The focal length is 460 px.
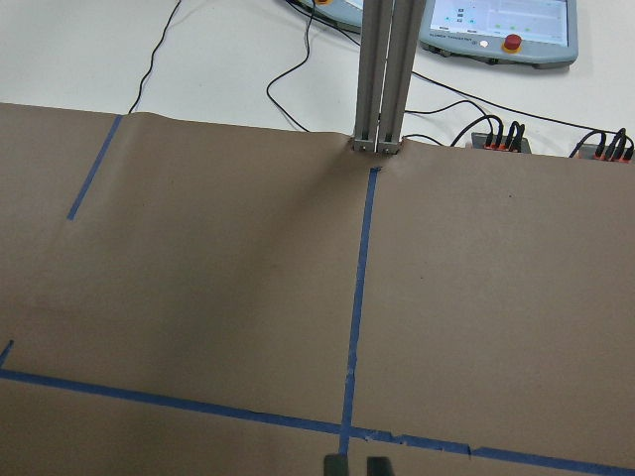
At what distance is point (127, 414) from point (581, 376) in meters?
0.49

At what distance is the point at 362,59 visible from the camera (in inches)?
20.69

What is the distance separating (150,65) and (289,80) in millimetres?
284

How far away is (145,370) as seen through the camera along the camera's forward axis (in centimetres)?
51.6

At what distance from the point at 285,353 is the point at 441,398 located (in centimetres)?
17.6

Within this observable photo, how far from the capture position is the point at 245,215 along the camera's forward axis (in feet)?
2.02

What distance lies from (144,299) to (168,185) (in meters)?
0.17

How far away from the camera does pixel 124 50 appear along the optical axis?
94.2 cm

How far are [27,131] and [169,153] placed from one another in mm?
234

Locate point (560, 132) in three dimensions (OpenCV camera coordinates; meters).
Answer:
(0.422, -0.182, 0.801)

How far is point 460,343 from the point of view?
0.52 meters

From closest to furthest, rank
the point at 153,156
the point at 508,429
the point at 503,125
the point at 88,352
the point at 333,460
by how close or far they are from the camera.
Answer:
the point at 333,460 < the point at 508,429 < the point at 88,352 < the point at 153,156 < the point at 503,125

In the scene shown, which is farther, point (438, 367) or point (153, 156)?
point (153, 156)

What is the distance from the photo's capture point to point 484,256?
57.5 cm

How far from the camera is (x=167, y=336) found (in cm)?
53.5

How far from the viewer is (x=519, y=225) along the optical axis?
23.43 inches

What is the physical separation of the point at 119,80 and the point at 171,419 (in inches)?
27.03

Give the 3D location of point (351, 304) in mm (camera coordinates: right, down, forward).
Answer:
(39, 82, 548)

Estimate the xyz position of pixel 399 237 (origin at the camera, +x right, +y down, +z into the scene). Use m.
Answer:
(0.104, 0.001, 0.592)

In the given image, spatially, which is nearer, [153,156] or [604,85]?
[153,156]

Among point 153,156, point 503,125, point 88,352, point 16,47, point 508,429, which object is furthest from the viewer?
point 16,47

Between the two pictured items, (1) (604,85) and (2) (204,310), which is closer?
(2) (204,310)

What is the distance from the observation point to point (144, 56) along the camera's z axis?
932 millimetres
